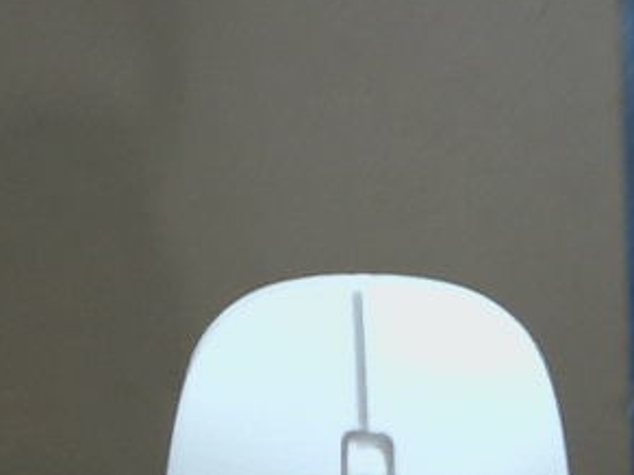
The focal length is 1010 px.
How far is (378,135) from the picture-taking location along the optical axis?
0.906 feet

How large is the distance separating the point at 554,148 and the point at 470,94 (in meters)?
0.03

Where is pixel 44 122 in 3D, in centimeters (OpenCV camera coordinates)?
(-7.3, -3.1, 26.8)

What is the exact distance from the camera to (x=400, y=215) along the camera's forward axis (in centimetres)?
28.1

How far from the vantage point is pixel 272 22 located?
0.905 feet

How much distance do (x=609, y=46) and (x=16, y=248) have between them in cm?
17.4

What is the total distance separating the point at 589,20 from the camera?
0.29 meters

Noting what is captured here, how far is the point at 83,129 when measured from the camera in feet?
0.88

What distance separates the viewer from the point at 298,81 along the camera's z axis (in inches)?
10.85

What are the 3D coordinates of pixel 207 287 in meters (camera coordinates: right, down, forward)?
(-0.029, 0.013, 0.272)

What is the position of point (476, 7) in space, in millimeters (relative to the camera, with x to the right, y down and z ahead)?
(45, -65, 283)

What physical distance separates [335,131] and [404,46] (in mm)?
32

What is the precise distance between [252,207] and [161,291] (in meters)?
0.03

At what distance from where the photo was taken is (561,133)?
28.6 centimetres

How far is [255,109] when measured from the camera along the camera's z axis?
0.27 m

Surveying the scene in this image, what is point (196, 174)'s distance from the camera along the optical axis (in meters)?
0.27

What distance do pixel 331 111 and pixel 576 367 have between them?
0.321 feet

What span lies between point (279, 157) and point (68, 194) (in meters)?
0.06
